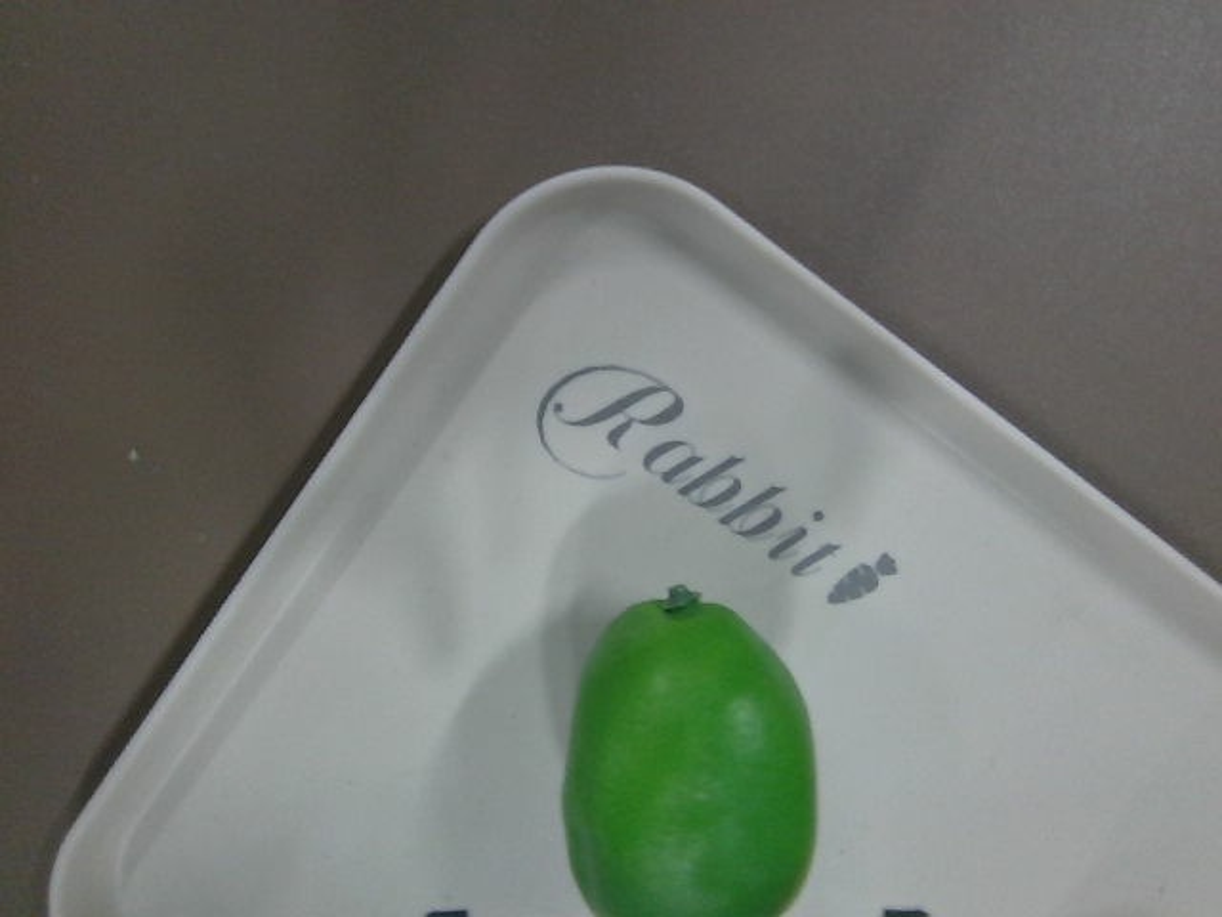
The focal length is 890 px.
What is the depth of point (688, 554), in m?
0.203
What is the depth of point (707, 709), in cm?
15.3
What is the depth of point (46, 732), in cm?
20.1
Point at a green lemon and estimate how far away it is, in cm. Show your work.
Location: (690, 778)
Edges: (569, 751), (812, 751)
Span in the image = 812 - 569 = 243 px
Real span ~ 4.4 cm
Distance = focal length * real span / span in the image = 890 * 4.4 / 243 = 16.1 cm
